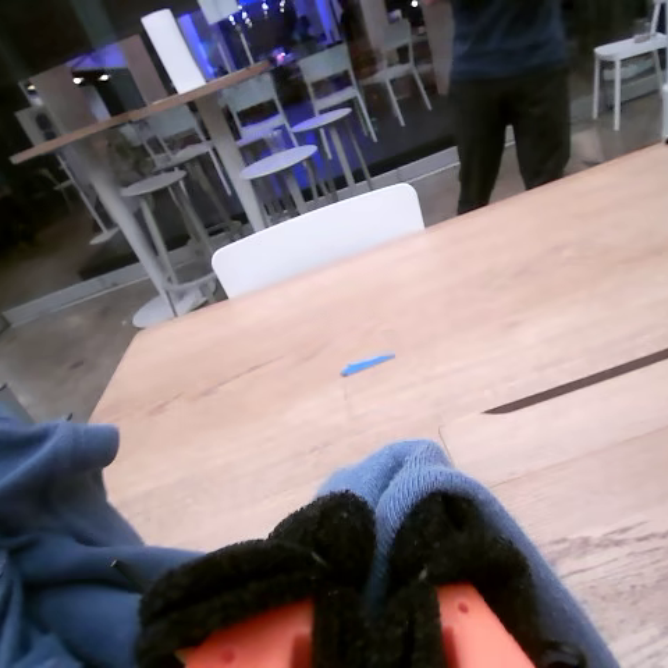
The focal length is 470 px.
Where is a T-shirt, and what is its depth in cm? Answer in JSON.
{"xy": [504, 38], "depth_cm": 137.4}
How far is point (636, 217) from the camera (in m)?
0.697
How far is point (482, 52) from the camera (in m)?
1.410
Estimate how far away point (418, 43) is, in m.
3.275
